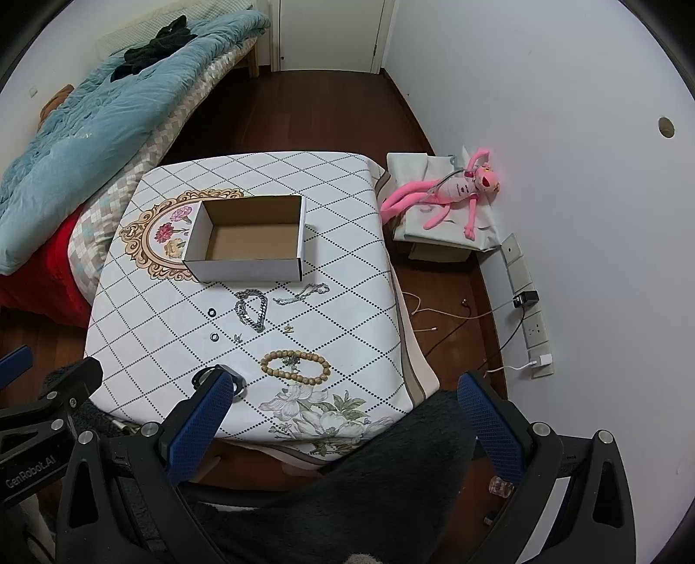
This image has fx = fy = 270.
### How far is the spot at pixel (280, 124) from me, looking through this camera?
I'd say 1280 millimetres.

### How far is the spot at pixel (176, 396) from me, looking through this camera?
I'd say 329 millimetres.

### How far is the spot at pixel (450, 430) from me, looking through this camera?
I'd say 317 millimetres.

